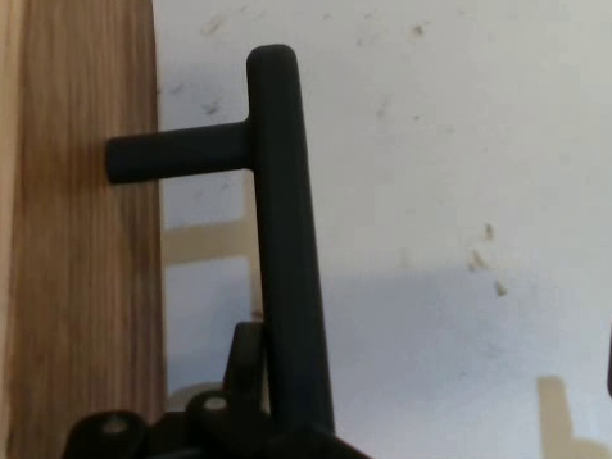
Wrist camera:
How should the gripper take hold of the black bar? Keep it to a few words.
Close firmly around it, then pull gently
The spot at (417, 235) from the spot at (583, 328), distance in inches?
2.3in
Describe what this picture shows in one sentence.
A black bar handle is attached to a wood-grain surface, with dark gripper parts at the bottom and a pale, marked surface behind.
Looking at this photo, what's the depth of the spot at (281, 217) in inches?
7.6in
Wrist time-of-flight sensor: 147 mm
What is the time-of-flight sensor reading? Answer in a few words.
147 mm
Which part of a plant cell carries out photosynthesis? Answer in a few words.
The chloroplast
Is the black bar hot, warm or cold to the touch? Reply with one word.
Unknown
